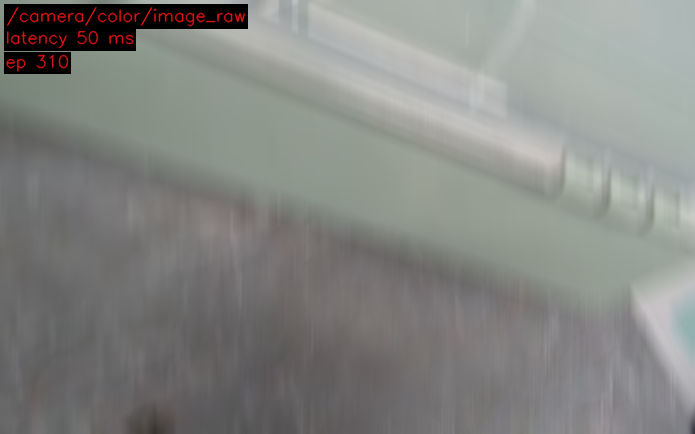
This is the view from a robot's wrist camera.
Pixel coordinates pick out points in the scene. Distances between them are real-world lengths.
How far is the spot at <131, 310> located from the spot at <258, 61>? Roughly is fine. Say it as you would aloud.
twelve centimetres
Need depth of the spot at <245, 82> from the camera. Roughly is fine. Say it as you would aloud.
nineteen centimetres
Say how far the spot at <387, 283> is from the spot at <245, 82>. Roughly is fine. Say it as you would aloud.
twelve centimetres
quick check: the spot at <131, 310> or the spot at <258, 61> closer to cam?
the spot at <258, 61>
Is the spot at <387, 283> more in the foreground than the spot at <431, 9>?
no
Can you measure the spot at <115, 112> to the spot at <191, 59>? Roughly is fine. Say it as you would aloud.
six centimetres
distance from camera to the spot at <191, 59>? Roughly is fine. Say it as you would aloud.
eighteen centimetres
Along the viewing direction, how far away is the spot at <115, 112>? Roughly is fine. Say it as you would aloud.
twenty-two centimetres
